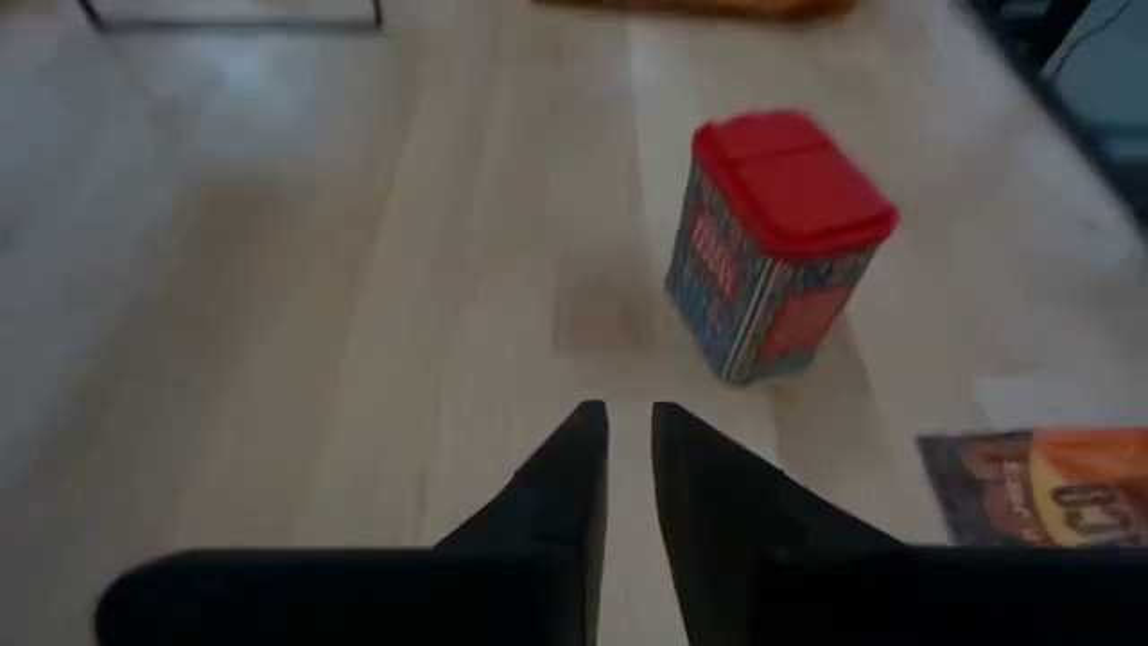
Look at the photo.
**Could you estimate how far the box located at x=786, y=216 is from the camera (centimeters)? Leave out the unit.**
17.2

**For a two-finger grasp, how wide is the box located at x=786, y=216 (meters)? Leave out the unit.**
0.066

